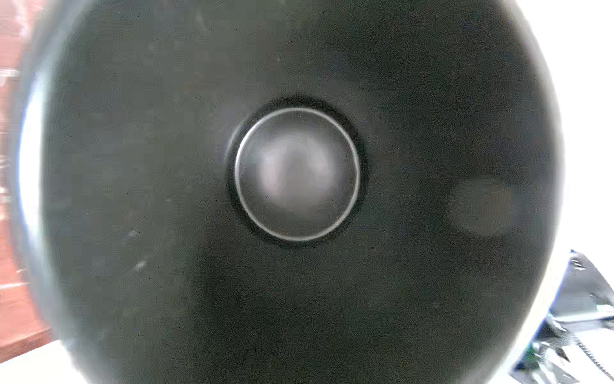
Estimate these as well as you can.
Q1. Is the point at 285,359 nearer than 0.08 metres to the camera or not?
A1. Yes.

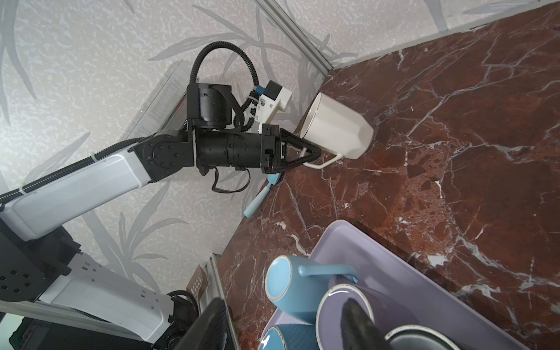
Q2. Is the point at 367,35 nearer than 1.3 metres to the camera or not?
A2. Yes.

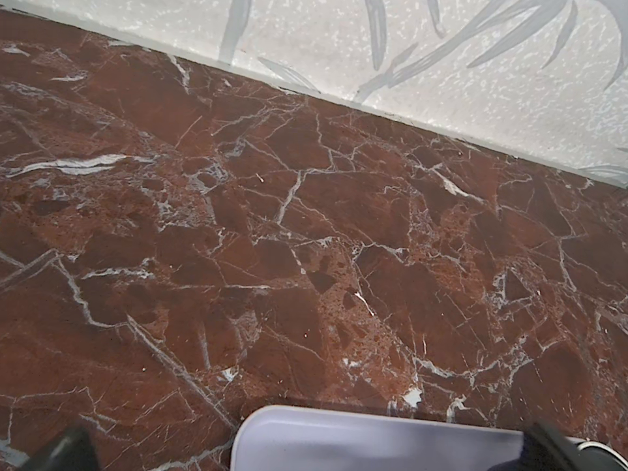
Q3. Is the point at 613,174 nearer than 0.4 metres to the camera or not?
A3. No.

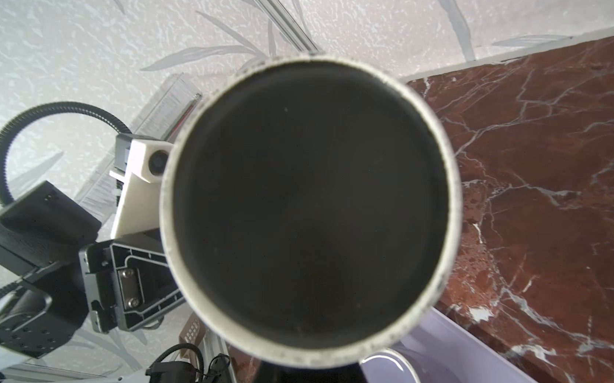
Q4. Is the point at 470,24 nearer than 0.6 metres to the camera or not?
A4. Yes.

